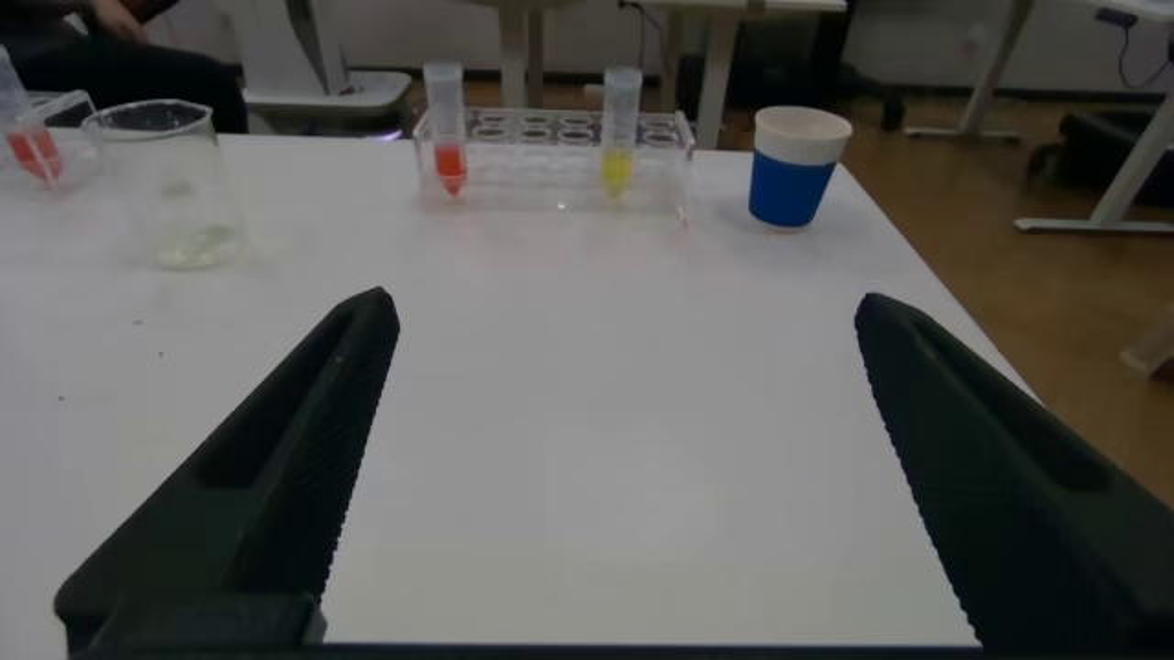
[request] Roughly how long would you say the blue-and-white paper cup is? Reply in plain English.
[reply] Best guess, 10.6cm.
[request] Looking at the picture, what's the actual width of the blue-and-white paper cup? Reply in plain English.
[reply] I'd say 6.2cm.
